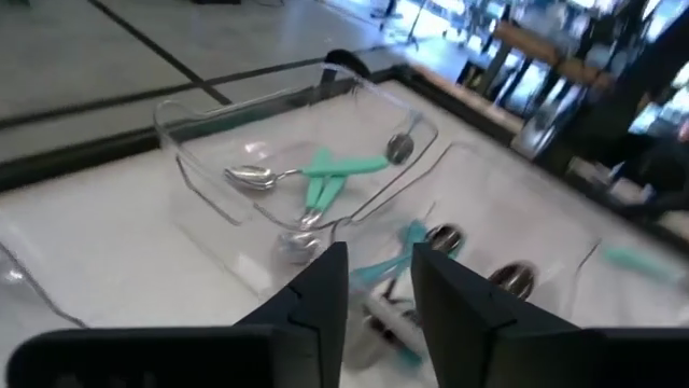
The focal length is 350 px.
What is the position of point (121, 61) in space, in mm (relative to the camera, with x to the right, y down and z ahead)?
(-1334, -794, 2028)

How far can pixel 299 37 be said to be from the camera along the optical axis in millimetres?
3191

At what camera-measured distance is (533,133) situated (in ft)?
2.27

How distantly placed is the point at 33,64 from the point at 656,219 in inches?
100.33

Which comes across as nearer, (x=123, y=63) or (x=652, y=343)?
(x=652, y=343)

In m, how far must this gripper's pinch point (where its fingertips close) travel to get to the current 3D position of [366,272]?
0.23

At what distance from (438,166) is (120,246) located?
0.43 metres

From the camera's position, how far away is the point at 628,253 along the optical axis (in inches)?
20.91

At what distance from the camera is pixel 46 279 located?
0.25 meters

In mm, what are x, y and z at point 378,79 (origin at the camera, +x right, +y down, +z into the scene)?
(62, -239, 706)

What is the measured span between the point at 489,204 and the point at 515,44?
66.34 inches

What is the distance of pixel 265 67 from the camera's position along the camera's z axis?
2.49 m

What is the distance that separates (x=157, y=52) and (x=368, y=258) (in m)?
2.46

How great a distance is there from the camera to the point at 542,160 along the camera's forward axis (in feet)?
2.12

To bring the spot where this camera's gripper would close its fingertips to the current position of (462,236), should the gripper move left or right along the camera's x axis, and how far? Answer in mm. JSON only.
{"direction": "right", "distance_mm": 123}

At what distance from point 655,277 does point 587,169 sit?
0.20 metres

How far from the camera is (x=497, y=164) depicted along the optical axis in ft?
2.01

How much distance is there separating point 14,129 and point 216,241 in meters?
1.69

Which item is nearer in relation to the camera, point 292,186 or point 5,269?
point 5,269

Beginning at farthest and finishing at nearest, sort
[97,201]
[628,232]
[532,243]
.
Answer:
1. [628,232]
2. [532,243]
3. [97,201]

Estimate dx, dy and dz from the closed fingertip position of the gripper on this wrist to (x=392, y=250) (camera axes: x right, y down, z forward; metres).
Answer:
(0.038, 0.039, 0.271)

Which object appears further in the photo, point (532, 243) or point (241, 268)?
point (532, 243)

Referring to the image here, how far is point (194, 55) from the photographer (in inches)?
91.70

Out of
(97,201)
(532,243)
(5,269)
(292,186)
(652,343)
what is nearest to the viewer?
(652,343)

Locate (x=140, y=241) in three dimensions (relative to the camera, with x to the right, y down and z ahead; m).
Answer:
(-0.177, 0.038, 0.294)

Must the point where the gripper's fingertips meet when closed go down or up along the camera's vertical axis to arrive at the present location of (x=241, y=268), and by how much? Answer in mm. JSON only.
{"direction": "down", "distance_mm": 44}

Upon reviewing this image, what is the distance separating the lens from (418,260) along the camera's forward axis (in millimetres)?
96
